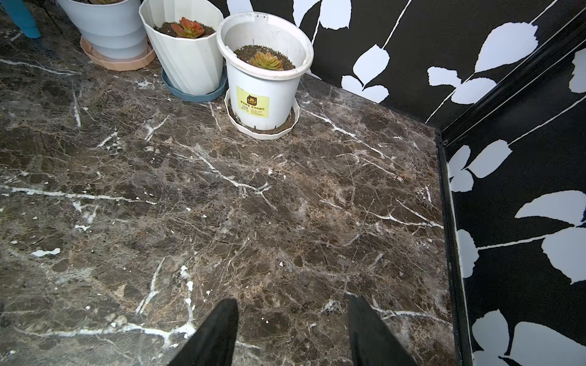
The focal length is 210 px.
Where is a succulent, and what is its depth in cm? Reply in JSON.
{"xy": [265, 61], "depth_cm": 37.6}
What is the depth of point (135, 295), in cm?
28.1
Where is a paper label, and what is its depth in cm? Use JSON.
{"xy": [253, 103], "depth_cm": 38.5}
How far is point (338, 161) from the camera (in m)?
0.464
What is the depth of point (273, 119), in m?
0.428
